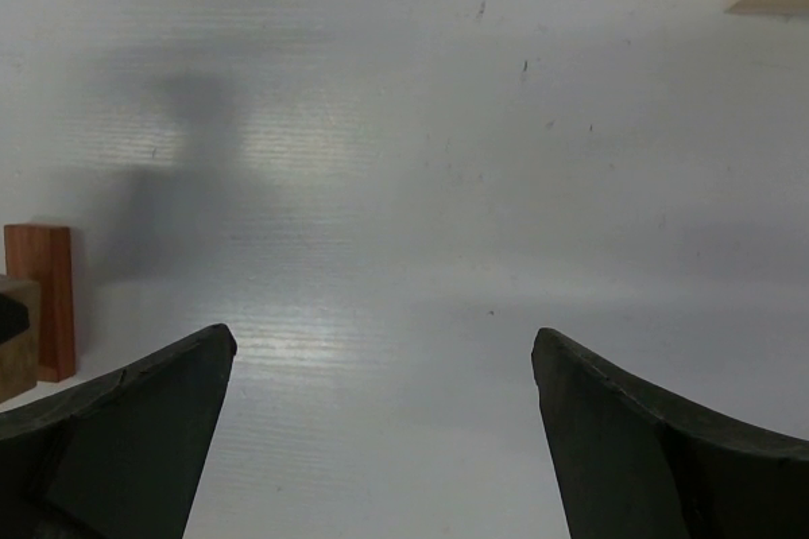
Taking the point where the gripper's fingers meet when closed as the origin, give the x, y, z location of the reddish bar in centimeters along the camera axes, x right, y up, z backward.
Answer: (-19.6, 3.2, -14.0)
